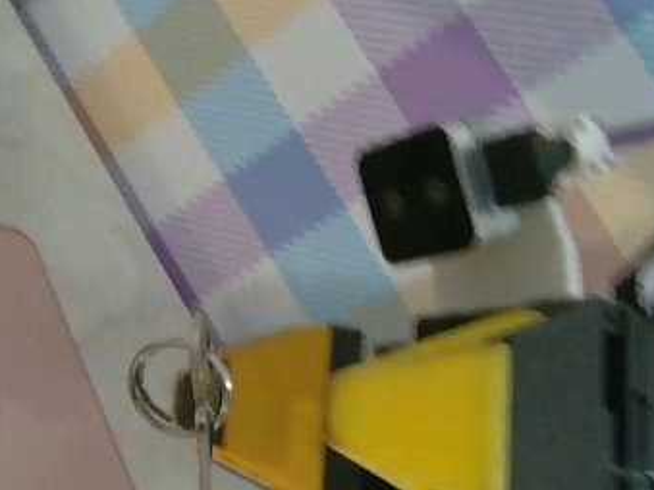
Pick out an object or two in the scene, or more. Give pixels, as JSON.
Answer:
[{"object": "key", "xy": [205, 479]}]

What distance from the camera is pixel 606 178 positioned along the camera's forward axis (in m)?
0.668

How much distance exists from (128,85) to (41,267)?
16.51 inches

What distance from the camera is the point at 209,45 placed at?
2.418 feet

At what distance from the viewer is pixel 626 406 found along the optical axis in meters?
0.198

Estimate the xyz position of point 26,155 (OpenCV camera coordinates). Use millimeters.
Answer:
(-245, -74, 594)

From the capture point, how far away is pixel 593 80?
664 mm

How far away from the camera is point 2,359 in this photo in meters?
0.322

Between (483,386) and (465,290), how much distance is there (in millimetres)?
94

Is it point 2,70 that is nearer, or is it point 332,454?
point 332,454

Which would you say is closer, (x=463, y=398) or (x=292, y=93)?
(x=463, y=398)

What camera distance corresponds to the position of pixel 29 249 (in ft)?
1.256

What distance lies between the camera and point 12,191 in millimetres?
550

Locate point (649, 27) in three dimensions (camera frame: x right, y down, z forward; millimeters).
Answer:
(250, -170, 652)

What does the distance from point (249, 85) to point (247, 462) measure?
55.2 cm

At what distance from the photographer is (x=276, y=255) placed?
0.740m

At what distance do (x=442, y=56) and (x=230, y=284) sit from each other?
288 mm

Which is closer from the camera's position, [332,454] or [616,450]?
[616,450]
